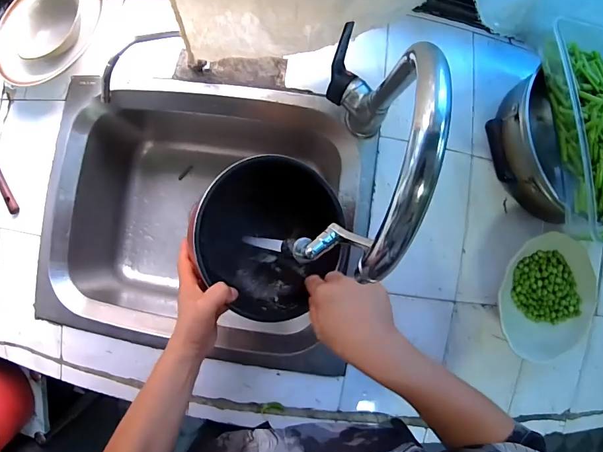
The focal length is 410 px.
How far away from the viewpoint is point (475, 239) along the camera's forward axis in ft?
1.931

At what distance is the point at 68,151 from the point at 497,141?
24.66 inches

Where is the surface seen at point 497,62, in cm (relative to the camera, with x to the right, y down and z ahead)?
(34.6, -28.8, 61.7)

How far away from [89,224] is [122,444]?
406 millimetres

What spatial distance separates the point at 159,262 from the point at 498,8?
2.471ft

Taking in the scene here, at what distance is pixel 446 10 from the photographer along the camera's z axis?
58.6 cm

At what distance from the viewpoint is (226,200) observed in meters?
0.574

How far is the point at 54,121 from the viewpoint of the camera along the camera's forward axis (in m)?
0.569

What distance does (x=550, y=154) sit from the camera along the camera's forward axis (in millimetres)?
584

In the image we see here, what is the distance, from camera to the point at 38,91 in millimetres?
568

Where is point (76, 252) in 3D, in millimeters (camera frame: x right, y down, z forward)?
(-374, 43, 603)

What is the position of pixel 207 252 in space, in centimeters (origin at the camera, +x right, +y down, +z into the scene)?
(-12.7, 3.5, 54.3)

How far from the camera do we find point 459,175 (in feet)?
1.940

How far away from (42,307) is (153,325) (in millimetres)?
195

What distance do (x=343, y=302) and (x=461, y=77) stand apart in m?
0.444

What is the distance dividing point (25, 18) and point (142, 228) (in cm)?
47.7

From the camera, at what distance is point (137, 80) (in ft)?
1.876

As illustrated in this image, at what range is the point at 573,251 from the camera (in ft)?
1.751
